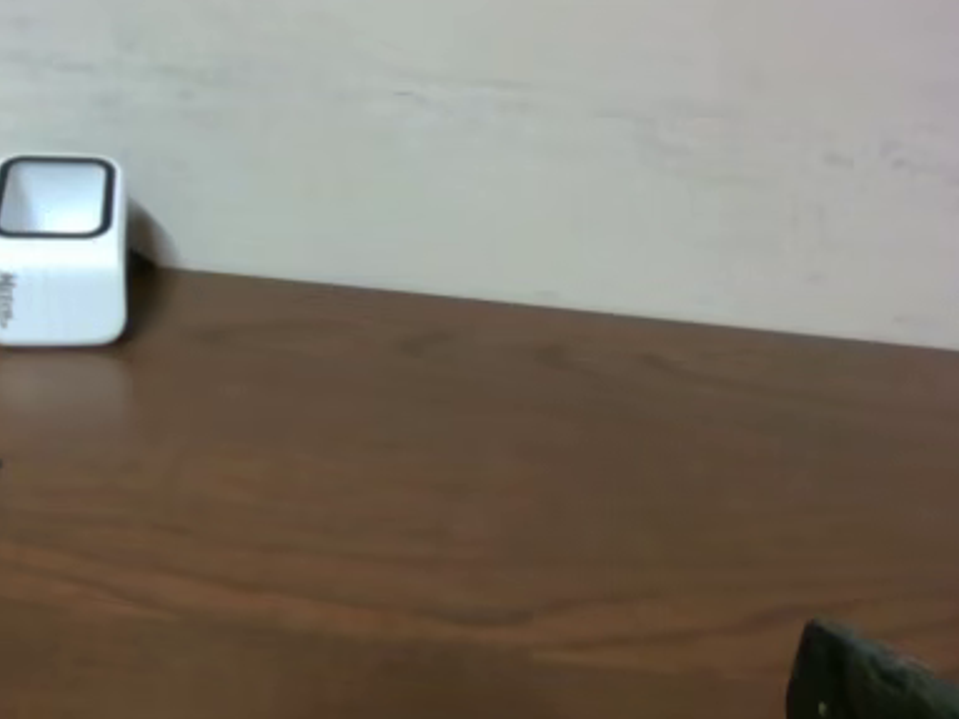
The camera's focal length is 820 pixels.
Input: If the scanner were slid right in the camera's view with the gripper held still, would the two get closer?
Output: yes
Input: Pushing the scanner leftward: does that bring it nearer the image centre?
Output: no
